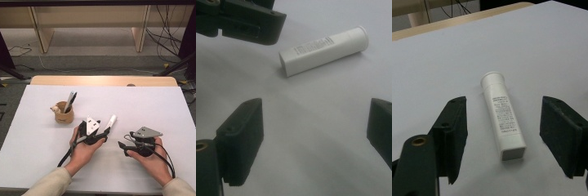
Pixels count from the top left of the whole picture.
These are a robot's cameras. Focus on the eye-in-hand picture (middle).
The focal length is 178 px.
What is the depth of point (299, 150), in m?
0.130
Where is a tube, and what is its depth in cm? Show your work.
Pixel: (323, 50)
Edge pixels: (282, 64), (367, 36)
Span in pixels = sqrt((367 - 282)^2 + (64 - 36)^2) = 89 px
Real span ≈ 9.0 cm
Distance from the camera = focal length * real span / span in pixels = 178 * 9.0 / 89 = 18.0 cm
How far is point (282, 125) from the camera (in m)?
0.143
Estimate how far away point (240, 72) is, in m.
0.185
